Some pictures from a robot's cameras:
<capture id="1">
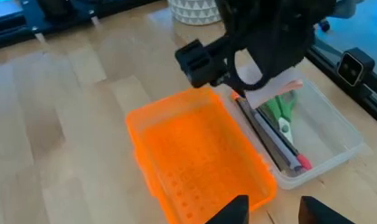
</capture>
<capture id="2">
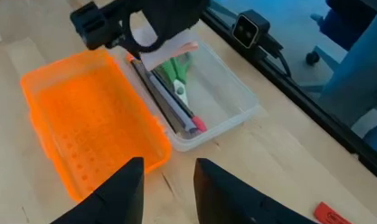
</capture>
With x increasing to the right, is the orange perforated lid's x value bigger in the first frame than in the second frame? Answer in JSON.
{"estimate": "yes"}
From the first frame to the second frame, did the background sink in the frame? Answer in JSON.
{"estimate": "no"}
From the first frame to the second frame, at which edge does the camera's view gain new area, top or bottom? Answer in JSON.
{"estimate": "bottom"}
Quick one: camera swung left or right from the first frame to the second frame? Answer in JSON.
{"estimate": "right"}
